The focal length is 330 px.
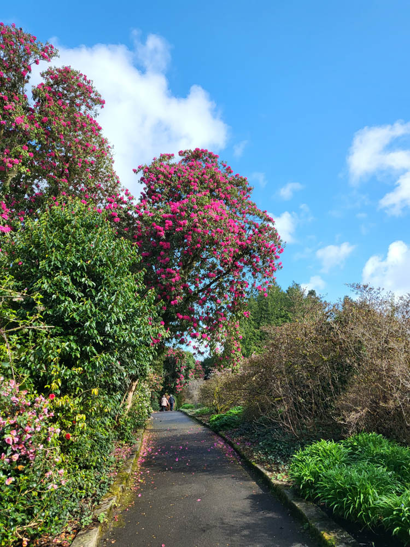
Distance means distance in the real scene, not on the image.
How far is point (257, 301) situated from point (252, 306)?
2.68m

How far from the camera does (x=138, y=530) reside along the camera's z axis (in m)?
4.15

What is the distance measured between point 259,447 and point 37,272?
5.96m

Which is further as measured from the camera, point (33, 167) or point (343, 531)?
point (33, 167)

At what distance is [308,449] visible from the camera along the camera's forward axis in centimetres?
542

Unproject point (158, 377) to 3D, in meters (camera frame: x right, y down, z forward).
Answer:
(-2.61, 5.88, 18.66)

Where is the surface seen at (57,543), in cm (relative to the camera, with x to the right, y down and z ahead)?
(-157, 288, 352)

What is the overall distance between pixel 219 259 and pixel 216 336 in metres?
2.70

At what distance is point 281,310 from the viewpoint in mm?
44156

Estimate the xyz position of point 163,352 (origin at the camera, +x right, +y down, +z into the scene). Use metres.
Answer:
(-1.49, 2.84, 11.89)

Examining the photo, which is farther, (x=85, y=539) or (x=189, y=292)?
(x=189, y=292)

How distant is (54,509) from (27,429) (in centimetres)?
102

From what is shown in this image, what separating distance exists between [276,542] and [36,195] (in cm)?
1090

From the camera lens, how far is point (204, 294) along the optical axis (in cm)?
1081

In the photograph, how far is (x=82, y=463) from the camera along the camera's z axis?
4.50 meters

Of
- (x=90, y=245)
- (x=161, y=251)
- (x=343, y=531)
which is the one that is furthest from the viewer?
(x=161, y=251)

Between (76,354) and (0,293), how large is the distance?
124 centimetres

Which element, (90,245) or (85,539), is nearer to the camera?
(85,539)

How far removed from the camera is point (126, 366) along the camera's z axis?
5664 millimetres

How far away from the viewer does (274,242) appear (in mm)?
11125

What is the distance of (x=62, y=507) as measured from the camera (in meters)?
3.64

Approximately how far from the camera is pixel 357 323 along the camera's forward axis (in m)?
6.18

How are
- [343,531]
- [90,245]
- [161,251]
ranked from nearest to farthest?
1. [343,531]
2. [90,245]
3. [161,251]
